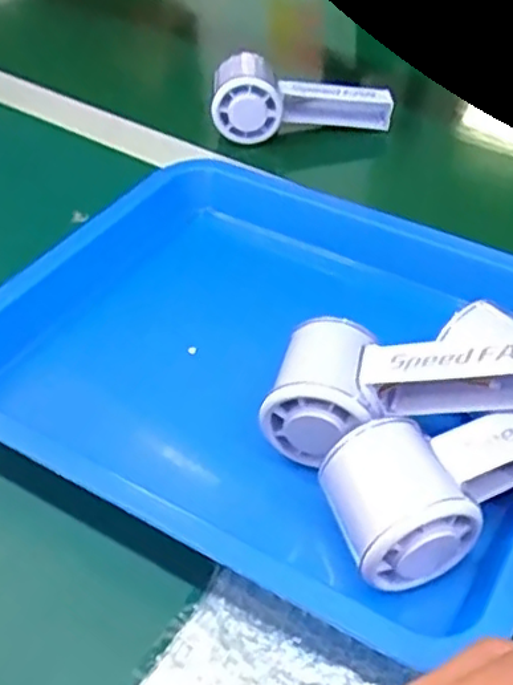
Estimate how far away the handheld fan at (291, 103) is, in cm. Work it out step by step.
Endpoints: (213, 82), (388, 129)
Physical size ≈ 15.7 cm
Apparent size = √((388 − 213)² + (129 − 82)²) = 181 px
Focal length ≈ 750 px
Depth = focal length × physical size / apparent size = 750 × 15.7 / 181 = 65.1 cm
